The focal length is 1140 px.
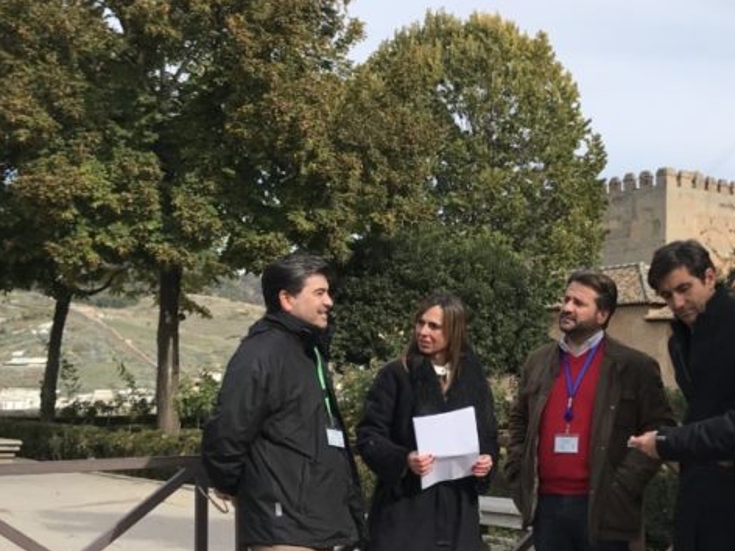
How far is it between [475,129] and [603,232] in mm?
6406

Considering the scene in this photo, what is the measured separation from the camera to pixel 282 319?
163 inches

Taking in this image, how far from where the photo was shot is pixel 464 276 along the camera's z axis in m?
28.0

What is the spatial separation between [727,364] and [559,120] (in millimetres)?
37460

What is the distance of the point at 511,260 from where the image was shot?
29.9 metres

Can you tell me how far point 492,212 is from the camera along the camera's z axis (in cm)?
3962

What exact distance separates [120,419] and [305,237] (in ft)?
20.0

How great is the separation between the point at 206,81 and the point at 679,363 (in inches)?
672

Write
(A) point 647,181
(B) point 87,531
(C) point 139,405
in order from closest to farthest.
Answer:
(B) point 87,531 → (C) point 139,405 → (A) point 647,181

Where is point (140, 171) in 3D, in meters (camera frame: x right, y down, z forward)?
(-3.91, -1.78, 19.98)

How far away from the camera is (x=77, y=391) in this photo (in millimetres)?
27725

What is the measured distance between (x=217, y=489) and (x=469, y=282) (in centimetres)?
2409

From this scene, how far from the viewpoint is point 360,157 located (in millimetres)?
21680

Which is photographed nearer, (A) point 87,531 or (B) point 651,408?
(B) point 651,408

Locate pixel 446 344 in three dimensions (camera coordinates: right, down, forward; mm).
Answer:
(311, 274, 4497)

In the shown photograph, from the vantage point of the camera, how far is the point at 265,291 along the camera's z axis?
4209 mm

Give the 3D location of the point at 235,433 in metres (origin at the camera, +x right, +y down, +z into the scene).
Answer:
(-0.44, 0.54, 3.88)

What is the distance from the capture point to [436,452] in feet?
14.2

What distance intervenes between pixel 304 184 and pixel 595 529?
17.1 metres

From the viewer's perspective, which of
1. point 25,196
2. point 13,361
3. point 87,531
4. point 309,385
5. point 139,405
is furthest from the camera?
point 13,361

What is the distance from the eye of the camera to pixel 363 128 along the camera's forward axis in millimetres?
21582

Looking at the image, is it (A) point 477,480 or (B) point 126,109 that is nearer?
(A) point 477,480

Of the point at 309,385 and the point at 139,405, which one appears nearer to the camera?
the point at 309,385
